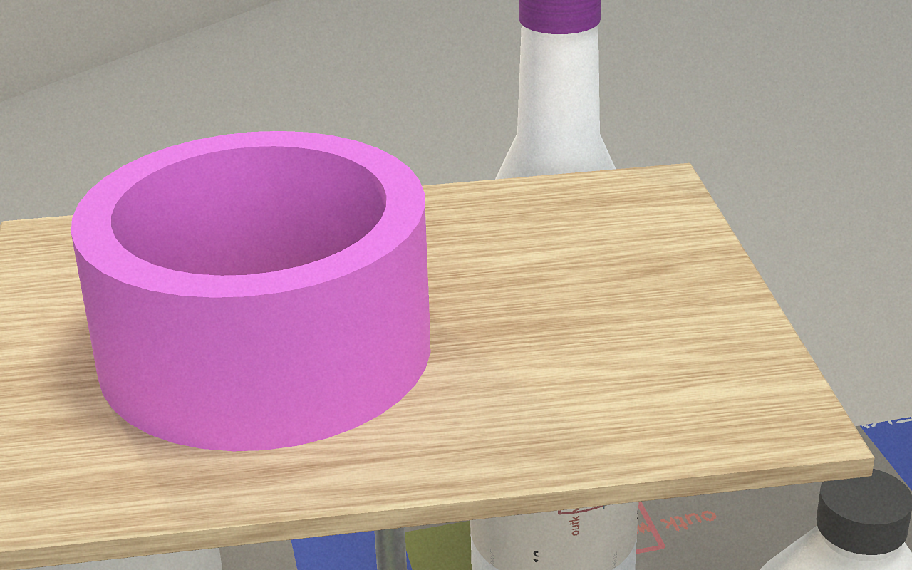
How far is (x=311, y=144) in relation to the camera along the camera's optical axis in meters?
0.436

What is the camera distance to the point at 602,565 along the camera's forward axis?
634 mm

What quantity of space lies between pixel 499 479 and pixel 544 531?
251 mm

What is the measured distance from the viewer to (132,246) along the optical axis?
0.421 meters

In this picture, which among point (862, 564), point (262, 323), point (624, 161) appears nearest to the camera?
point (262, 323)

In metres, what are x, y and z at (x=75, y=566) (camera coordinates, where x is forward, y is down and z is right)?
(0.592, 0.114, -0.155)

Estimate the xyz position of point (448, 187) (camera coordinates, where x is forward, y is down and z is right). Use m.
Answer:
(0.515, -0.035, -0.003)

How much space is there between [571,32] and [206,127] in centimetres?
294.9

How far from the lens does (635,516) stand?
0.644 m

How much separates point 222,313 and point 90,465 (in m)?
0.058

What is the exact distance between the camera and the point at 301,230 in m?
0.450

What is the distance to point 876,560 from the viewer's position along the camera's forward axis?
482mm

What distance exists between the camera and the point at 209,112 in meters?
3.467

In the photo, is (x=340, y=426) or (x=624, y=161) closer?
(x=340, y=426)

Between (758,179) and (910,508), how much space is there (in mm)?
2683

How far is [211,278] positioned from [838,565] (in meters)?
0.241

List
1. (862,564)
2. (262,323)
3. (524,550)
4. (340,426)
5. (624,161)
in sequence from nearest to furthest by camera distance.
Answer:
(262,323), (340,426), (862,564), (524,550), (624,161)

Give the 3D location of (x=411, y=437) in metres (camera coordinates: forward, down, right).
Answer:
(0.390, 0.041, -0.012)

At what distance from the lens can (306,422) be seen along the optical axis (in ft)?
1.265

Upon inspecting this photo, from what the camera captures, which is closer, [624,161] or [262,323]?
[262,323]

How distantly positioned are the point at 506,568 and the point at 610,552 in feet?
0.152

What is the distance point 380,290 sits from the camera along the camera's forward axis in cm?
38.2
